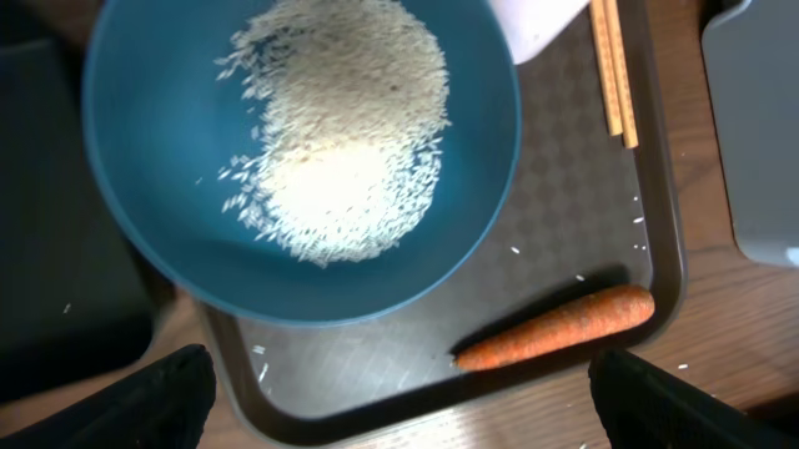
### If you cropped inward from the left edge of this photo, which would be cut off first, the rice or the orange carrot?
the rice

### Seen from the camera, in which direction would pushing the rice sideways first bring it nearer to the orange carrot: right or left?
right

### If the goal is to get the large blue bowl at (167, 120) nearer the photo's vertical midline, should I tap its right or left side?
left

### Trimming the image upward from its lower edge, which of the rice or the orange carrot is the first to be trimmed off?
the orange carrot

